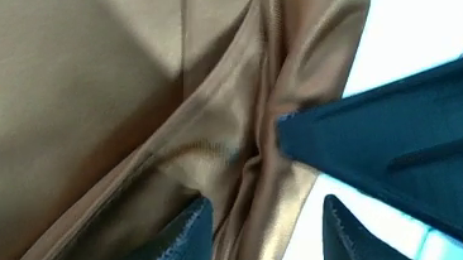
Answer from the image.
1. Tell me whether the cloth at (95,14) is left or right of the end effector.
Left.
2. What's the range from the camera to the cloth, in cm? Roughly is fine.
11 cm.
